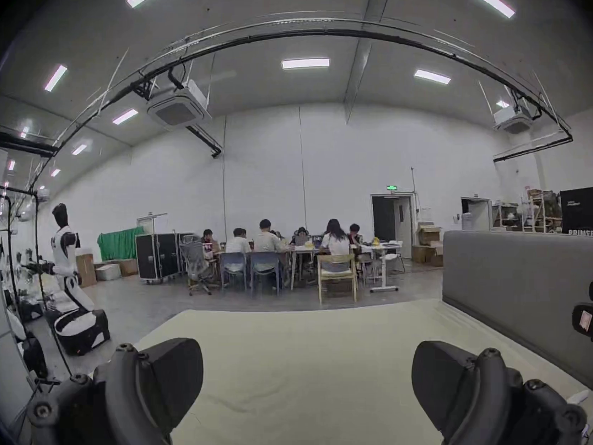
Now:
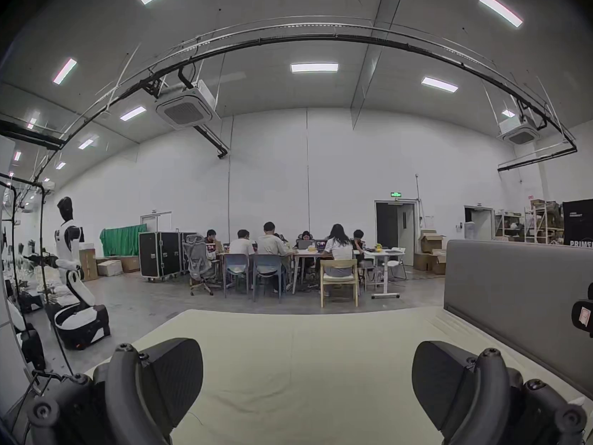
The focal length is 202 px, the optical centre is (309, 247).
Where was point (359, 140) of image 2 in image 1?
[353, 134]
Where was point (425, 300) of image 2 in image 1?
[424, 292]
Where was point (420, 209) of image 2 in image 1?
[416, 202]
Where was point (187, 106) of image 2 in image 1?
[179, 106]
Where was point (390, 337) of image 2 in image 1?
[388, 331]
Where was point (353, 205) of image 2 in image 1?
[349, 200]
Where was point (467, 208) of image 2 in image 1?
[464, 199]
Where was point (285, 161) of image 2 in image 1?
[279, 158]
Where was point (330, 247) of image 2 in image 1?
[326, 242]
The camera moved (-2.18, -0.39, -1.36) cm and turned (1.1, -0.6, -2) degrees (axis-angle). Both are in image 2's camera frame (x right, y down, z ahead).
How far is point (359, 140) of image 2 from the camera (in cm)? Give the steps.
Match in image 1: (353, 134)
Lens distortion: too large to triangulate
Depth by eye ≈ 602.1 cm
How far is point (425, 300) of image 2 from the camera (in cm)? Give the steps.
Match in image 1: (424, 292)
Lens distortion: too large to triangulate
Depth by eye ≈ 289.7 cm
